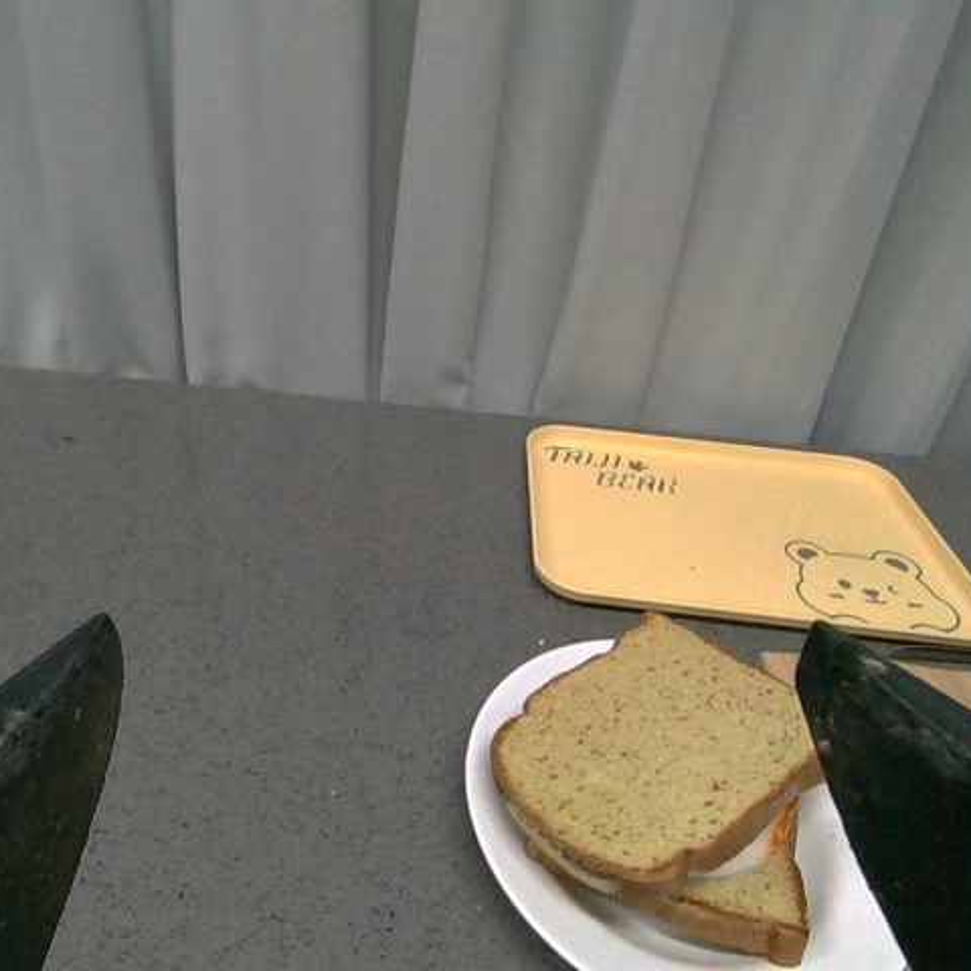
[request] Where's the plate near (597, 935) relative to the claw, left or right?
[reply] right
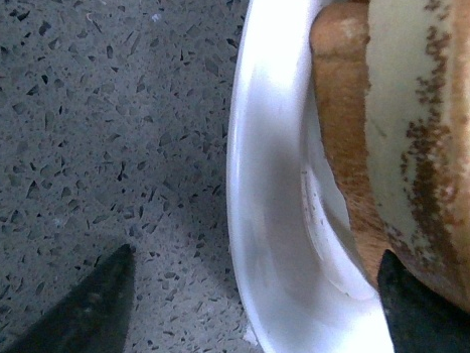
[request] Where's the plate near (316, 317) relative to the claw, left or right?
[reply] right
